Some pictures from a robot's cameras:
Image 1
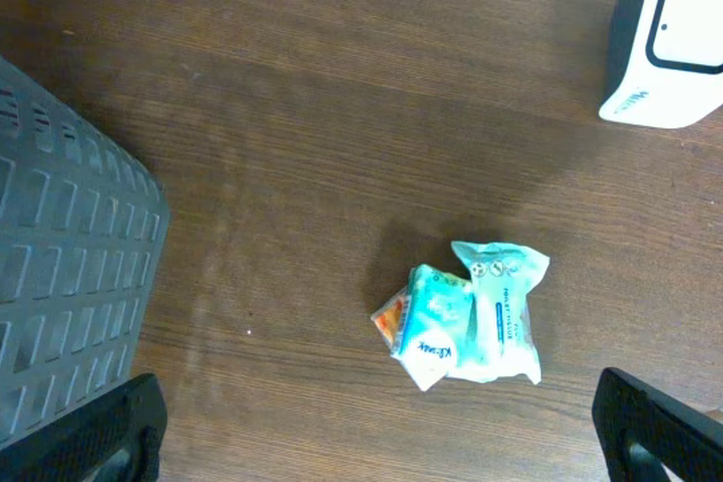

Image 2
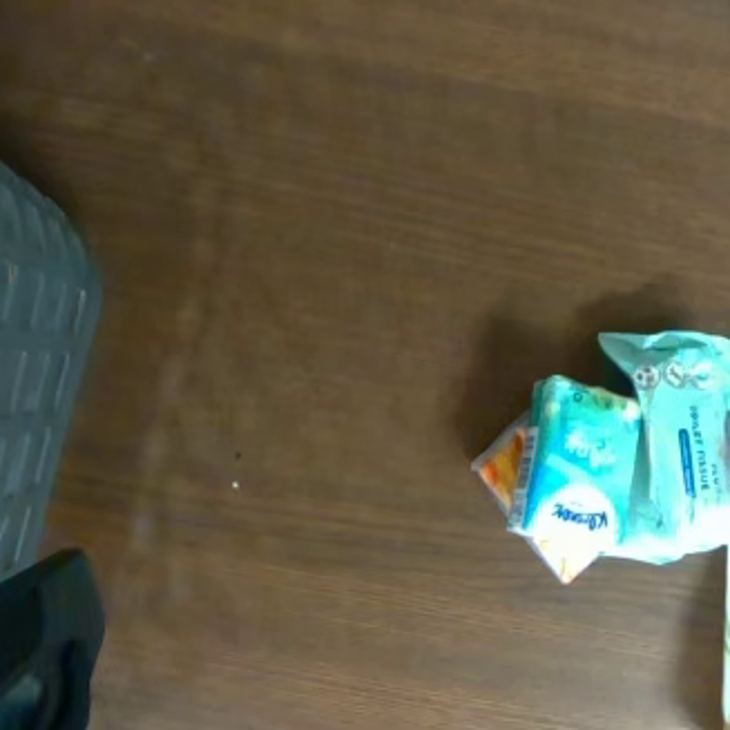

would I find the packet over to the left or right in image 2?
right

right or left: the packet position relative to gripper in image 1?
right

